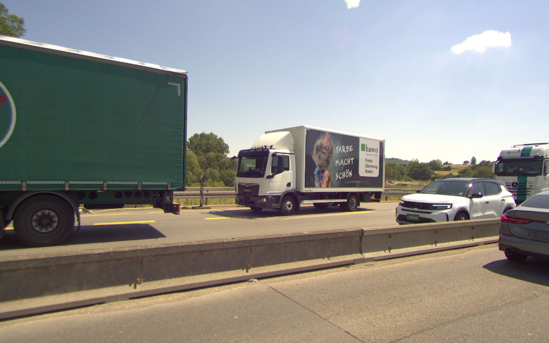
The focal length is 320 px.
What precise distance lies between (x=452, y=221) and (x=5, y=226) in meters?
9.34

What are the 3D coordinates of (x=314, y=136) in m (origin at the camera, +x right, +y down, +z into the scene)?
(1.68, -1.41, 13.56)

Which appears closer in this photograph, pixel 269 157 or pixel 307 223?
pixel 307 223

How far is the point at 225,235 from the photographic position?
7.89 m

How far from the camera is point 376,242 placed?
238 inches

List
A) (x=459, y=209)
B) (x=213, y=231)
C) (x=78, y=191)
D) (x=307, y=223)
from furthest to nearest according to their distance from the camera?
(x=307, y=223)
(x=459, y=209)
(x=213, y=231)
(x=78, y=191)

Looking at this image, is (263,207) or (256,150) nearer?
(256,150)

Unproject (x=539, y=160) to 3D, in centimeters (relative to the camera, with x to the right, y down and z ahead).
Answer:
(1538, -62, 1907)

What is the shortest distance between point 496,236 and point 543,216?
67cm

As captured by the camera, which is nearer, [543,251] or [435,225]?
[543,251]

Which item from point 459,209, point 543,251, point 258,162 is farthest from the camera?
point 258,162

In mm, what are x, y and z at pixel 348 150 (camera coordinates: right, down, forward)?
(3517, -934, 15220)

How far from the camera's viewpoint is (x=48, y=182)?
630cm

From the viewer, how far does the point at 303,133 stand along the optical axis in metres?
13.2

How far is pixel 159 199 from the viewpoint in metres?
7.94

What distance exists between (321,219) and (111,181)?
7011 millimetres

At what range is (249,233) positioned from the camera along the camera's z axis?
8099mm

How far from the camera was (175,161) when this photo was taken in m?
7.64

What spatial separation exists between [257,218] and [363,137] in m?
7.67

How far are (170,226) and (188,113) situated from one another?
313 centimetres

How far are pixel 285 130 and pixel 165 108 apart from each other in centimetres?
709

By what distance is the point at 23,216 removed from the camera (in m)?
7.34

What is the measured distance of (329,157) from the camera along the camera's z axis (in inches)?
558
